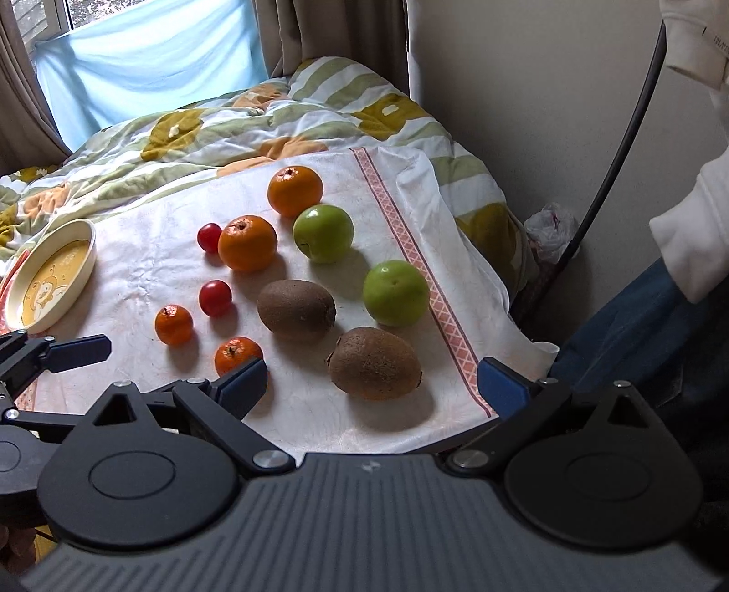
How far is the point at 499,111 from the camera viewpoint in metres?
0.849

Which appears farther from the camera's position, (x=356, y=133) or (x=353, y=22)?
(x=353, y=22)

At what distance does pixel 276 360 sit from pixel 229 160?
2.411ft

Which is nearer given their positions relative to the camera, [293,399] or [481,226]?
[293,399]

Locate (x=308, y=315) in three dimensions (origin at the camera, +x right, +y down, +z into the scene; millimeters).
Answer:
(-45, 26, 252)

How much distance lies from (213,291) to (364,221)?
0.172m

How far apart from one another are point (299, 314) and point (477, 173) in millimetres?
547

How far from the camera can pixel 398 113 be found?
84.7cm

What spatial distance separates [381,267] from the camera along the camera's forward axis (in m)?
0.264

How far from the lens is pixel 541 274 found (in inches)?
29.26

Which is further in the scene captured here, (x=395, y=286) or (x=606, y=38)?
(x=606, y=38)

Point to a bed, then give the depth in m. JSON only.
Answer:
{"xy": [410, 136], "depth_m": 0.760}

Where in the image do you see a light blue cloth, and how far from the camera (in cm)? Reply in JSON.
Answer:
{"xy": [151, 59], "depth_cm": 106.9}

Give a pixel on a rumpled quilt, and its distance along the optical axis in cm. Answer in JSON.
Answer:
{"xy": [218, 132], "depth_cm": 83.2}

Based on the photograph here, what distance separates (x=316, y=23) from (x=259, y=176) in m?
0.993

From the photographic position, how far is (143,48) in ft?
3.309

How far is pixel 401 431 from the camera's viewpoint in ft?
0.726

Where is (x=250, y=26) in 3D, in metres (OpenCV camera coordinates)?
(-0.527, -1.139, 1.140)

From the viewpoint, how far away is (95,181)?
0.826m

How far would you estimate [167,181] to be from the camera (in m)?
0.791
